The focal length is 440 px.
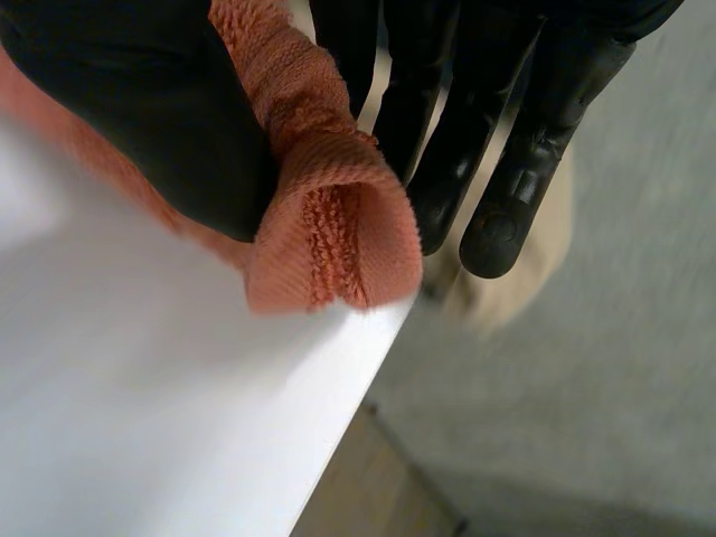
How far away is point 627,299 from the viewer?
0.72 m

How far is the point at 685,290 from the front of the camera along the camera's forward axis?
2.190ft

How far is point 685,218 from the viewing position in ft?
2.02

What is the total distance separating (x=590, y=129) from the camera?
1.995 feet

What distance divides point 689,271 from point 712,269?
2.6cm

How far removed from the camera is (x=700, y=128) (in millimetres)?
550

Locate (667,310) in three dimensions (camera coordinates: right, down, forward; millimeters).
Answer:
(502, 73, 700)

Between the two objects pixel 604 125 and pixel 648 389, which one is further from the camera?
pixel 648 389

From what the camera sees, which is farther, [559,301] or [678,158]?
[559,301]

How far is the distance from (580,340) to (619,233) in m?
0.24

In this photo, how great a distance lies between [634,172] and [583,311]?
270 mm

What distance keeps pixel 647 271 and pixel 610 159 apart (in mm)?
196

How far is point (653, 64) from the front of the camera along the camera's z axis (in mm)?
536

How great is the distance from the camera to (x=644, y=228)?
64.7cm

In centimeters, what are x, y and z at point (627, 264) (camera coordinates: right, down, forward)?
(43.1, 0.0, 69.1)

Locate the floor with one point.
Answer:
(559, 425)

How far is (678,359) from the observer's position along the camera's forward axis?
0.74 metres

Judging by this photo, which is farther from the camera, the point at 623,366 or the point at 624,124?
the point at 623,366
